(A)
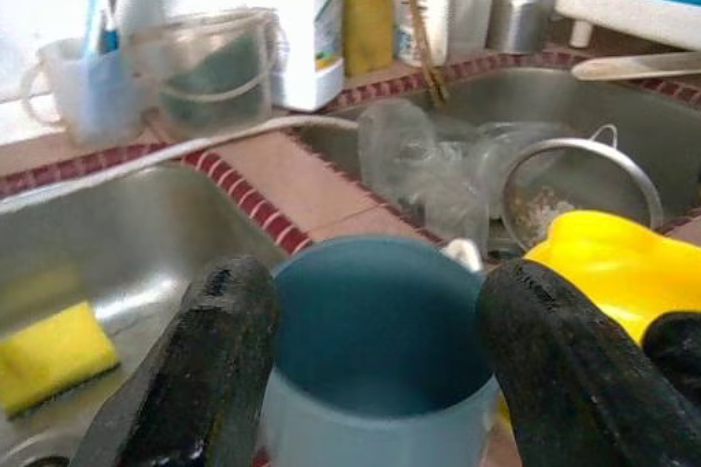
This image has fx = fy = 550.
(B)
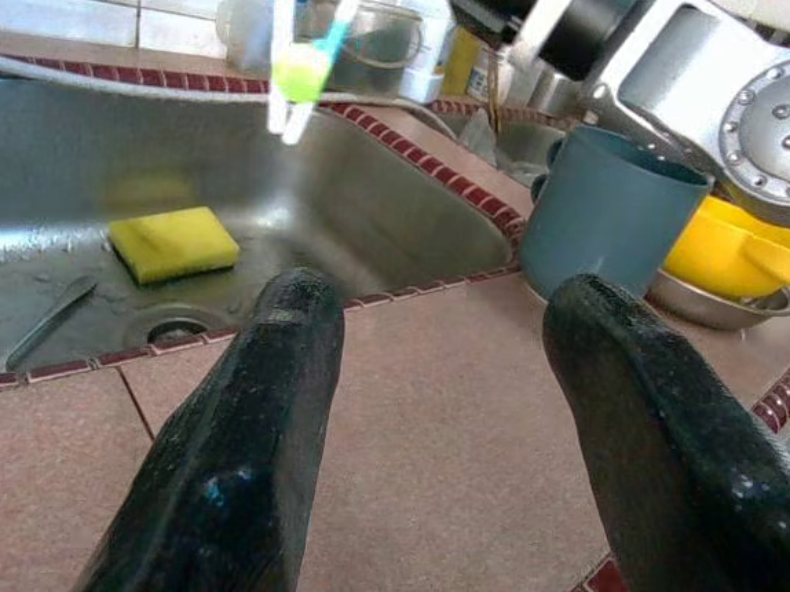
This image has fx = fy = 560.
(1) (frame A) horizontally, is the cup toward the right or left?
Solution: Left
